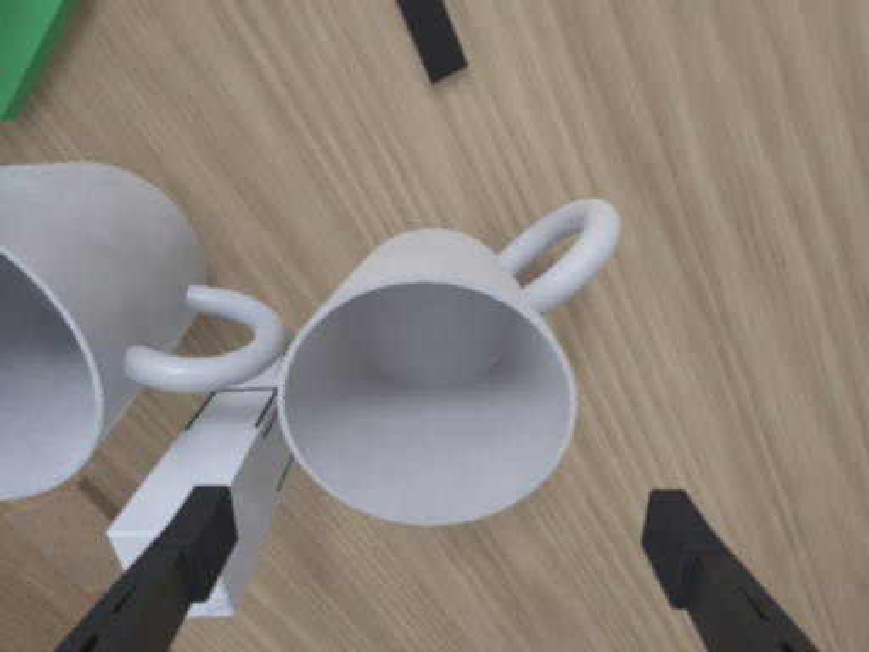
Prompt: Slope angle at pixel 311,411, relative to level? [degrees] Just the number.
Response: 84

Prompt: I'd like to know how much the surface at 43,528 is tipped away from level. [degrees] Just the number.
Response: 0

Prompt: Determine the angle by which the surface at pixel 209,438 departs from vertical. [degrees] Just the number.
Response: 0

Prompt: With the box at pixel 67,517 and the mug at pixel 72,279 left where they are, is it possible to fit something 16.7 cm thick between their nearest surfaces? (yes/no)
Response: No.

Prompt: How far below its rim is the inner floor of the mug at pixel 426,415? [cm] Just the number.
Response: 6.8

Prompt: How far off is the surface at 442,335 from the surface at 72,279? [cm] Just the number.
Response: 12.7

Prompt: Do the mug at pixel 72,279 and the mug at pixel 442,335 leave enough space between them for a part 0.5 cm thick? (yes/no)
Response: Yes.

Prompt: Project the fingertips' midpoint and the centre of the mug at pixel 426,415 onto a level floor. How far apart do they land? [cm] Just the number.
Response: 1.1

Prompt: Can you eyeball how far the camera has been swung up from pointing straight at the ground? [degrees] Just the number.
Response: 26

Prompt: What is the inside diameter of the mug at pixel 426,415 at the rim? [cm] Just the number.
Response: 8.2

